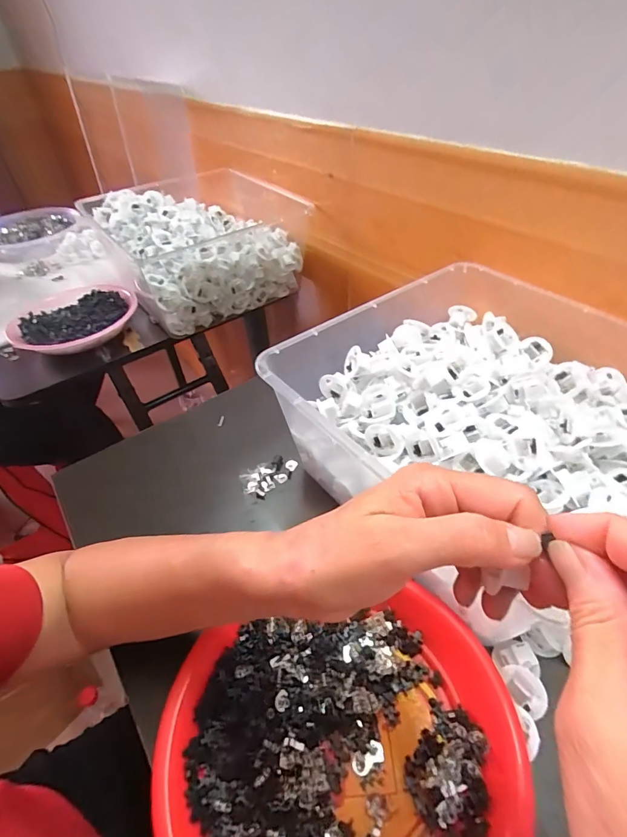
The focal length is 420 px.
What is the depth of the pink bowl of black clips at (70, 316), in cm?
67.6
